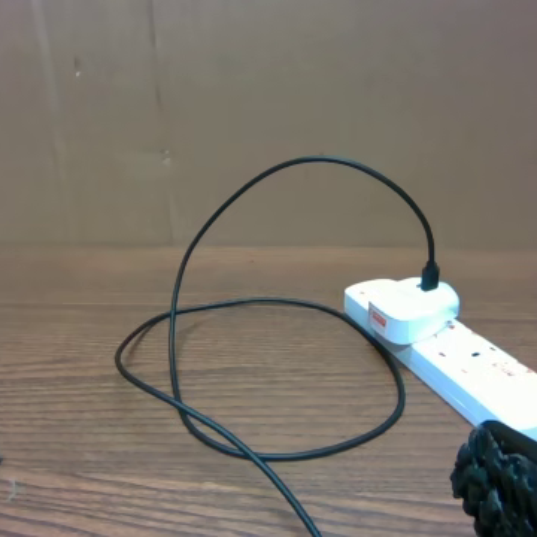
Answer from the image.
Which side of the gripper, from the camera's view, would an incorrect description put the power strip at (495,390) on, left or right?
left

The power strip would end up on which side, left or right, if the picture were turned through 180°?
left

